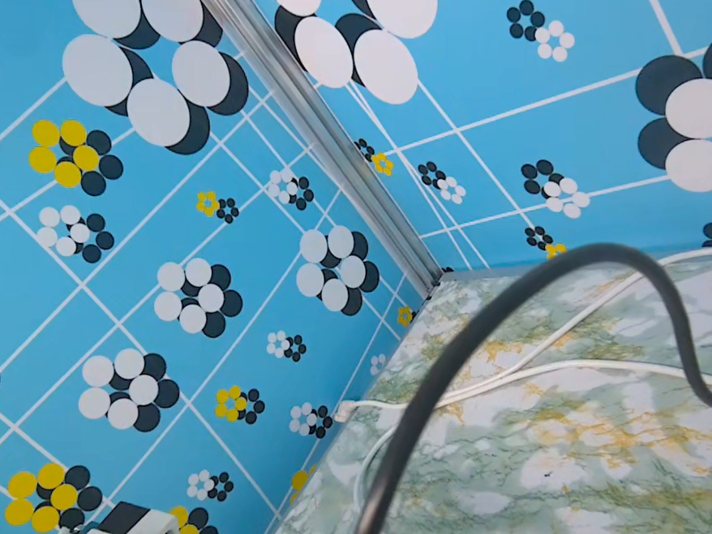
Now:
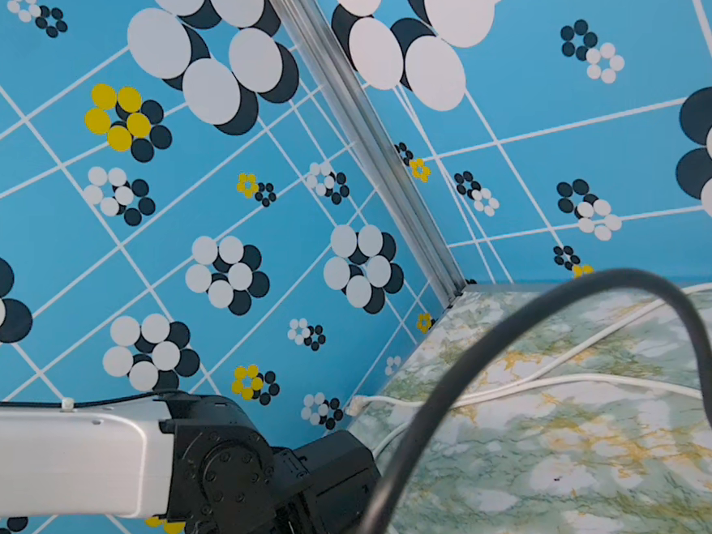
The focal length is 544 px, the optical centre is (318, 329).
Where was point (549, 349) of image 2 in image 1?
[529, 336]
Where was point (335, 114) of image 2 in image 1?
[290, 118]
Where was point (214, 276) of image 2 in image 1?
[184, 302]
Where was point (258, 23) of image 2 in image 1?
[199, 35]
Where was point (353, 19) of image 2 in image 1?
[296, 19]
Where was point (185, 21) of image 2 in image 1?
[122, 43]
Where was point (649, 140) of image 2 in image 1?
[607, 114]
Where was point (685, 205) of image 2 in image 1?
[651, 176]
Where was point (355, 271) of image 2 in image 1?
[329, 275]
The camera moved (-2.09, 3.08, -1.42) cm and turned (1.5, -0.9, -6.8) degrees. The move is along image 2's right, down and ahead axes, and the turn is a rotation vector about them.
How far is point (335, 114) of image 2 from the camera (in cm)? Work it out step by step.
In image 1: (290, 118)
Lens distortion: small, but non-square pixels can throw off triangulation
Estimated depth ≈ 80.9 cm
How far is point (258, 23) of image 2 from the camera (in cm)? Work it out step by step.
In image 1: (199, 35)
Lens distortion: small, but non-square pixels can throw off triangulation
Estimated depth ≈ 74.7 cm
